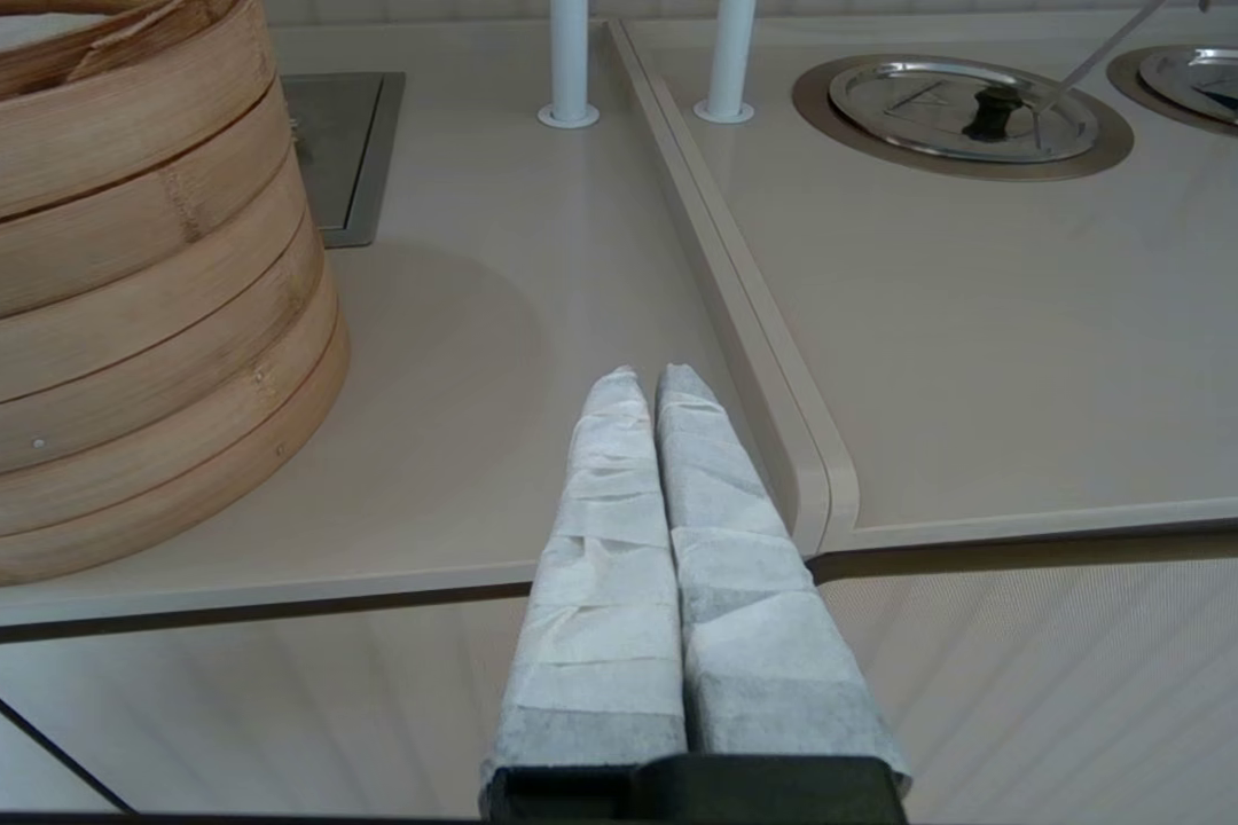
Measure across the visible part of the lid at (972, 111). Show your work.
Real span ~ 19.6 cm
Opposite edges: (830, 91), (1097, 129)
Span in the image = sqrt((1097 - 830)**2 + (129 - 91)**2) = 270 px
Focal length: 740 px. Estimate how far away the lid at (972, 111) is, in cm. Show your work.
Depth = focal length * real span / span in the image = 740 * 19.6 / 270 = 53.7 cm
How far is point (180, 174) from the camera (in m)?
0.26
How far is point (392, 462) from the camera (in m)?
0.34
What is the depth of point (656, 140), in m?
0.45
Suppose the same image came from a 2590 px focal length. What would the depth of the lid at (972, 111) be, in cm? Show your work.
Depth = focal length * real span / span in the image = 2590 * 19.6 / 270 = 188.0 cm
